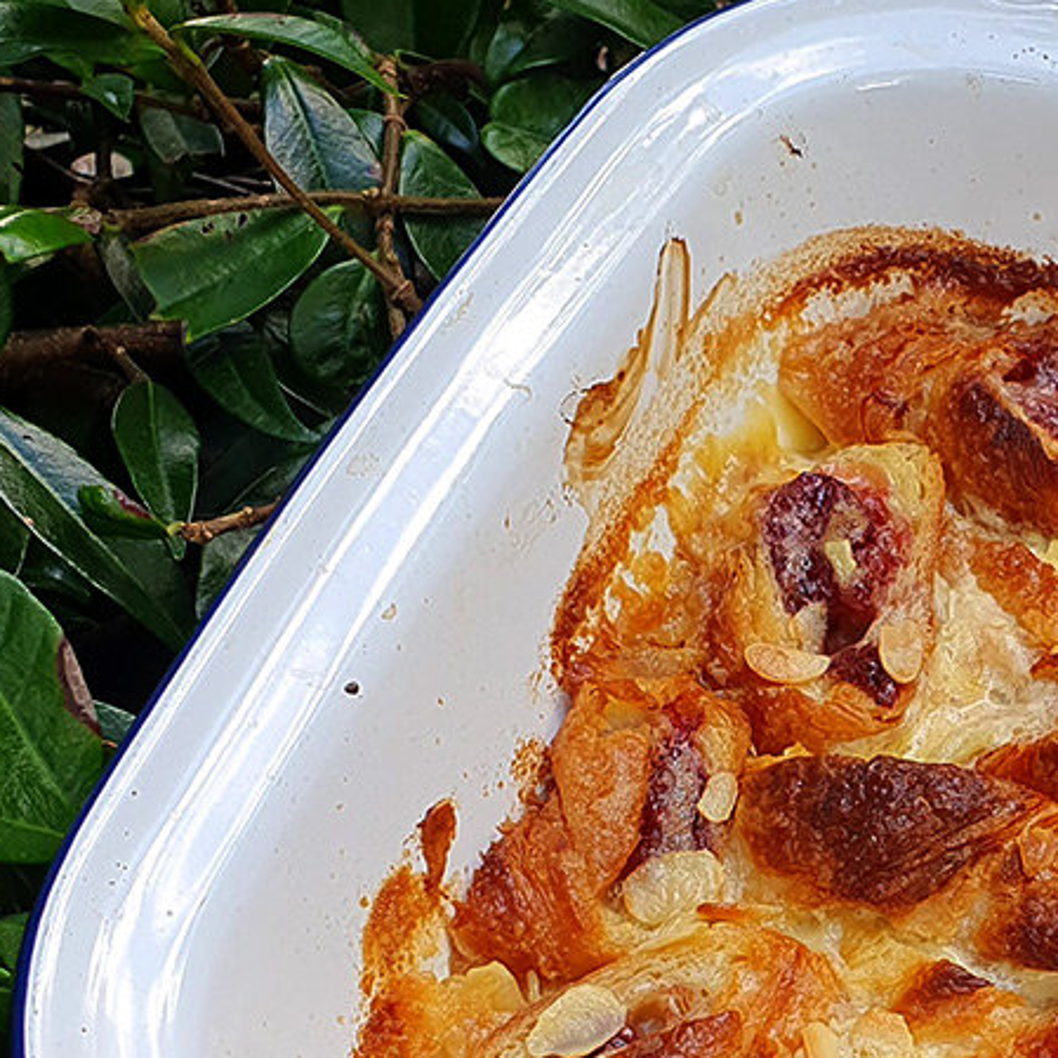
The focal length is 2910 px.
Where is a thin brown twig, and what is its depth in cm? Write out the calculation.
Location: (265, 154)
Edges: (130, 5), (408, 307)
Span in pixels = √((408 − 130)² + (307 − 5)²) = 410 px
Physical span ≈ 7.5 cm
Depth = focal length × physical span ÷ span in pixels = 2910 × 7.5 ÷ 410 = 53.2 cm
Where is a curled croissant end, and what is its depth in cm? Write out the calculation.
Location: (835, 594)
Edges: (790, 748), (880, 446)
Span in pixels = √((880 − 790)² + (748 − 446)²) = 315 px
Physical span ≈ 6.1 cm
Depth = focal length × physical span ÷ span in pixels = 2910 × 6.1 ÷ 315 = 56.4 cm
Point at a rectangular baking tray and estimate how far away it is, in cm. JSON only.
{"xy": [455, 684], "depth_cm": 52.9}
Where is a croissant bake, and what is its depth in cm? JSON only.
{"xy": [960, 868], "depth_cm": 53.3}
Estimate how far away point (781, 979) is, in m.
0.519
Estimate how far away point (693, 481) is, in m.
0.588
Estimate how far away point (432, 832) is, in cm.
53.2
